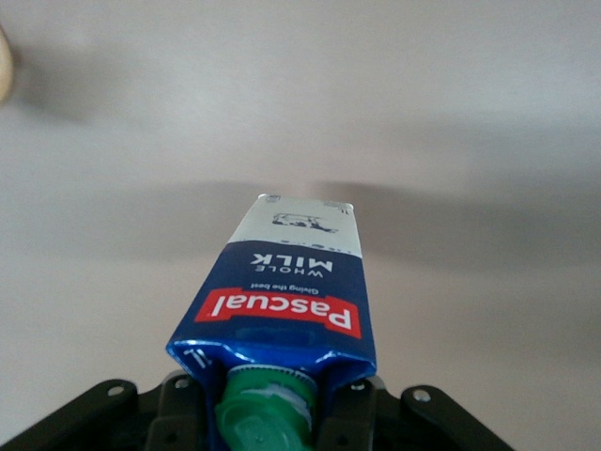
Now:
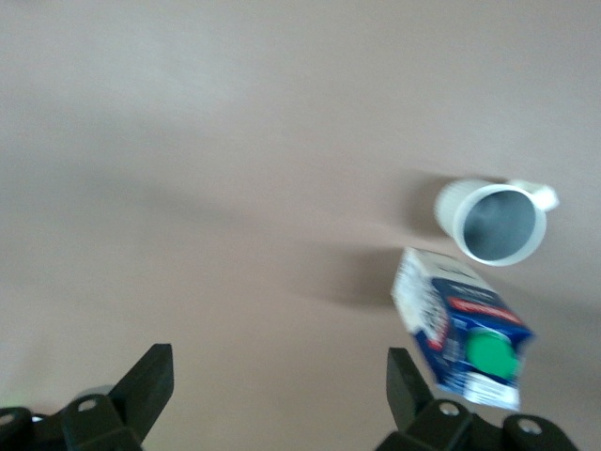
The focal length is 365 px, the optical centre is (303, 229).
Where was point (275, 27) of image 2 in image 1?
[441, 81]
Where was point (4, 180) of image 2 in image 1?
[158, 310]
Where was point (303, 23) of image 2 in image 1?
[475, 68]
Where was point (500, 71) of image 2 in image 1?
out of view
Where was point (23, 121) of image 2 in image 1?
[168, 247]
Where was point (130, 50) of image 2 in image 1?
[272, 146]
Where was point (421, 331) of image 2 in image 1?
out of view
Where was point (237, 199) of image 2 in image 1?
[421, 275]
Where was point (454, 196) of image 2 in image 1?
out of view
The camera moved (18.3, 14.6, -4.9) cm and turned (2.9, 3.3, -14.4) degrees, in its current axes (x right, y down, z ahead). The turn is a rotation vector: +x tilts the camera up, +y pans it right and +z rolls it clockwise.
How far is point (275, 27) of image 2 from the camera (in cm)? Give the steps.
In image 1: (441, 81)
Lens distortion: small
Without the rotation = (441, 81) rotated by (-2.9, -3.3, 14.4) degrees = (444, 139)
Parallax in x = 444 − 275 = 169 px
Pixels from centre = 444 − 303 = 141 px
Depth = (focal length × move right − pixels from centre × move ahead) ÷ parallax = (365 × 18.3 − 141 × (-4.9)) ÷ 169 = (6679.5 − (-690.9)) ÷ 169 = 7370.4 ÷ 169 = 43.6 cm
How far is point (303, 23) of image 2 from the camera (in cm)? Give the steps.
In image 1: (475, 68)
Lens distortion: small
Without the rotation = (475, 68) rotated by (-2.9, -3.3, 14.4) degrees = (478, 136)
Parallax in x = 478 − 303 = 175 px
Pixels from centre = 478 − 303 = 175 px
Depth = (focal length × move right − pixels from centre × move ahead) ÷ parallax = (365 × 18.3 − 175 × (-4.9)) ÷ 175 = (6679.5 − (-857.5)) ÷ 175 = 7537 ÷ 175 = 43.1 cm
